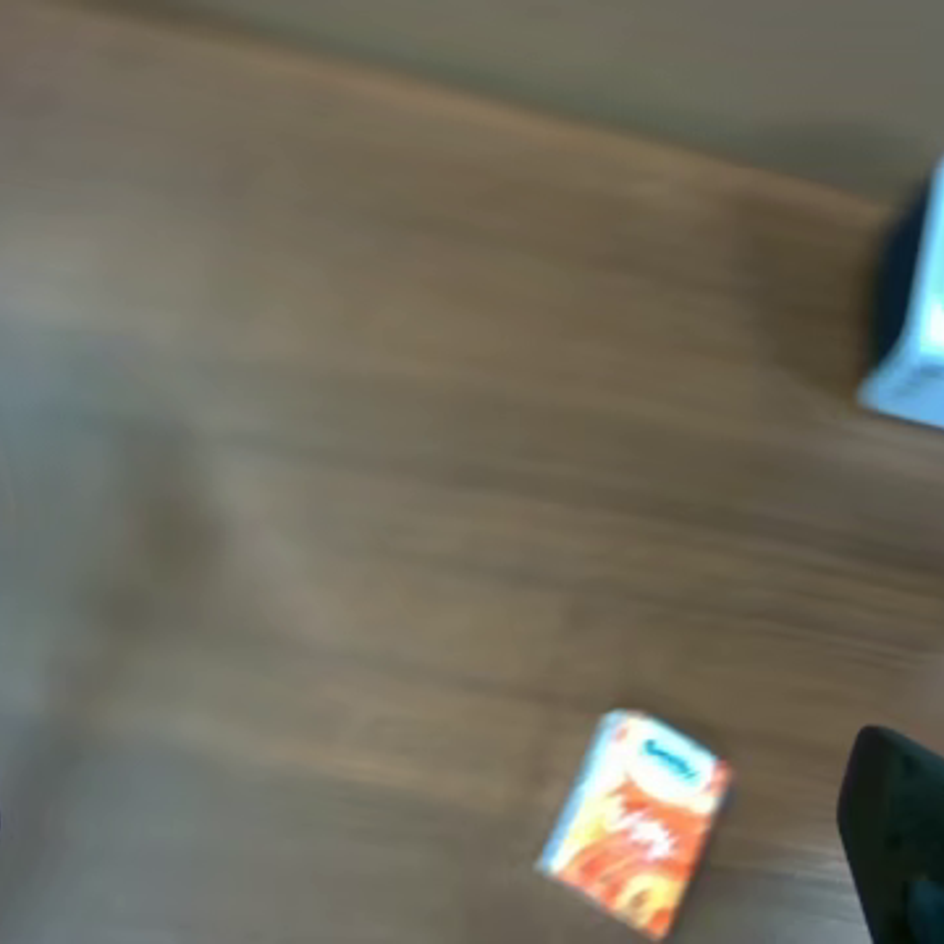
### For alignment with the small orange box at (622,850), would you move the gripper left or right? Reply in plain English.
To grasp the small orange box at (622,850), the jaws have to slide right.

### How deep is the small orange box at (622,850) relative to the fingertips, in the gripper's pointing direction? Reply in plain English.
The approach depth from the fingertips to the small orange box at (622,850) is about 6.7 in.

